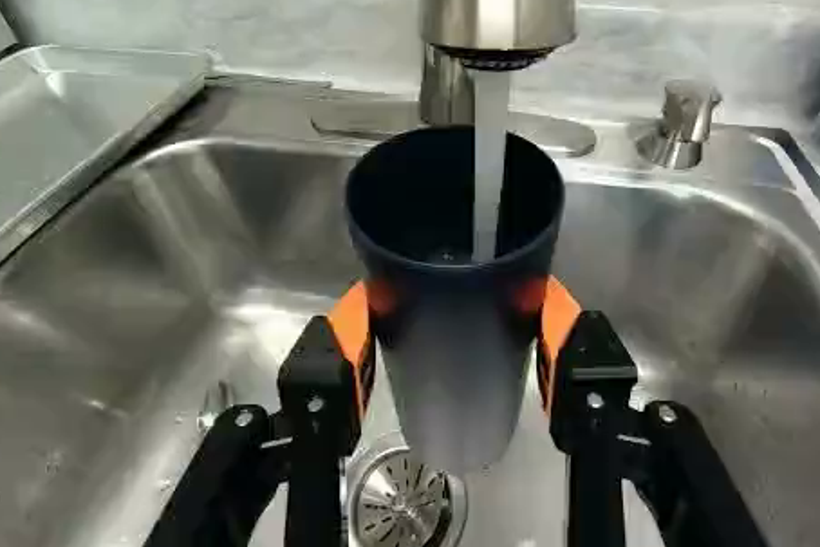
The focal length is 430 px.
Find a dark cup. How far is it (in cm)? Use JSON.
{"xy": [461, 408], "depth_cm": 15.5}
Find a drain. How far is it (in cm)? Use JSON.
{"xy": [405, 508], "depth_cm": 37.7}
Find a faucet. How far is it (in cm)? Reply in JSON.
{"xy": [497, 2], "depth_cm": 12.3}
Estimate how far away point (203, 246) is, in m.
0.430
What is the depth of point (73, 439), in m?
0.331
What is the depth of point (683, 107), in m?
0.333
